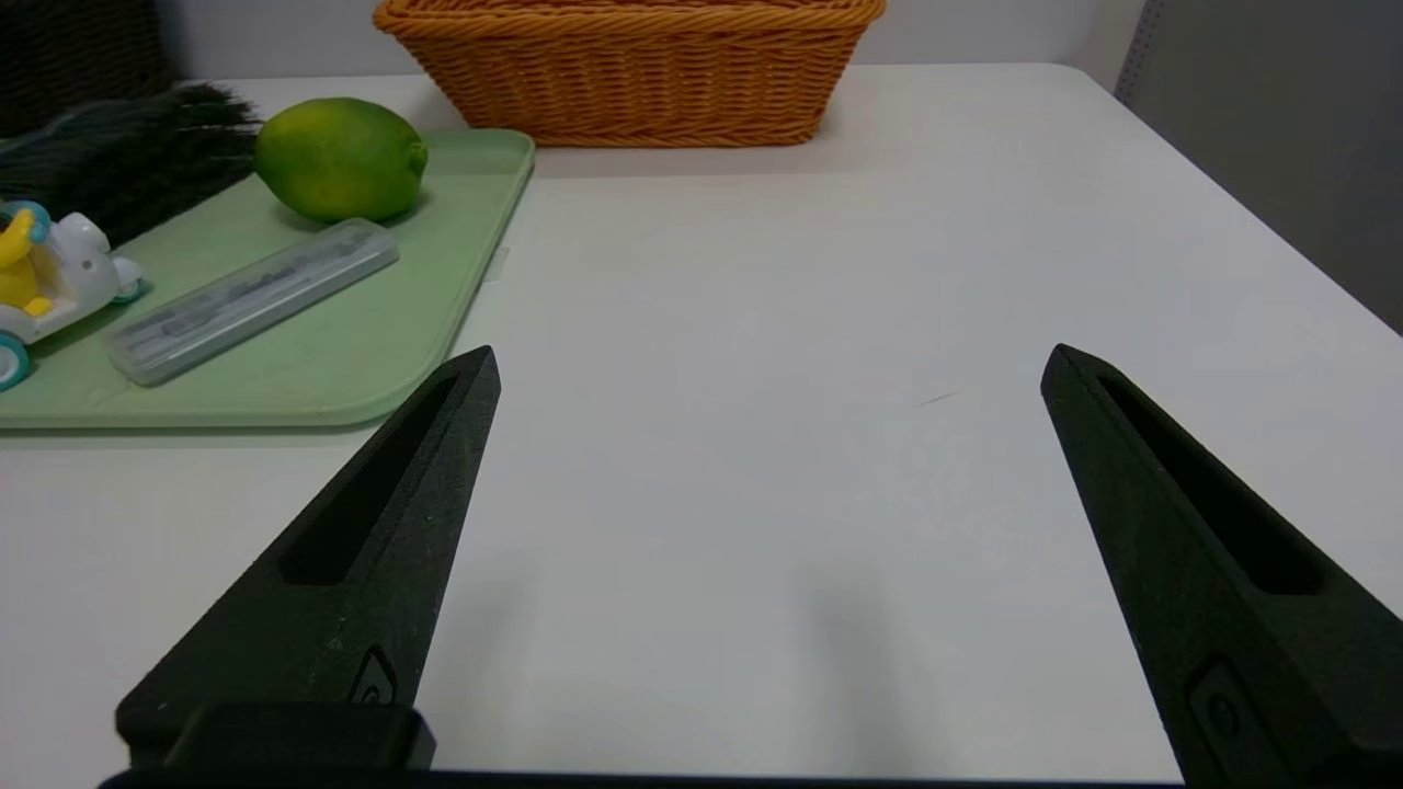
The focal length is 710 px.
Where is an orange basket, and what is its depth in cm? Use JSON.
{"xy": [630, 70], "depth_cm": 41.2}
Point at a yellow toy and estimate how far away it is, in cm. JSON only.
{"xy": [44, 279], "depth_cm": 29.3}
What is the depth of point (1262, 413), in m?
0.264
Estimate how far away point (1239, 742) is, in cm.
7.0
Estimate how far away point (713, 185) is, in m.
0.414
